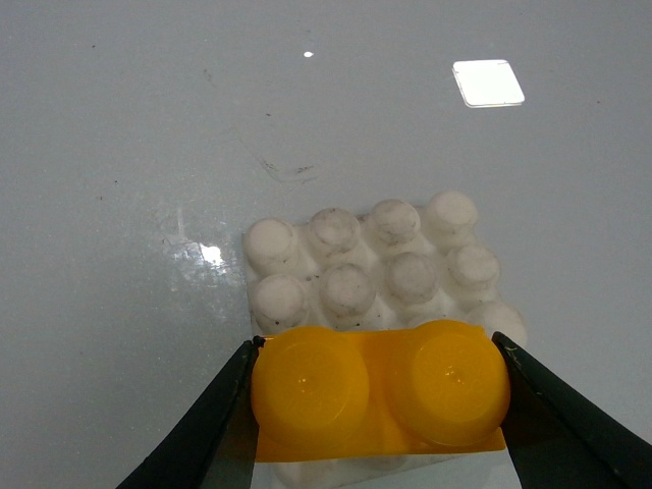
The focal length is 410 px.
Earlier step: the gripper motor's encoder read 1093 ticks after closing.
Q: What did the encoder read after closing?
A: The encoder read 1093 ticks.
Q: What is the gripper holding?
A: It is holding an orange-yellow toy brick with two round studs showing.
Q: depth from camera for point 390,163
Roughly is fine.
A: 10 inches
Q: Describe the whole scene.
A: Two dark gripper fingers hold an orange-yellow brick with two rounded studs. Behind or below it is a white brick with rows of rounded studs, somewhat scuffed. The grey surface around them is glossy, with bright reflections and a few dark marks.
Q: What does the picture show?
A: A gripper holds an orange-yellow toy brick over a white studded brick on a shiny grey surface.
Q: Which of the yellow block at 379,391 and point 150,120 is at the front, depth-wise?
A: The yellow block at 379,391
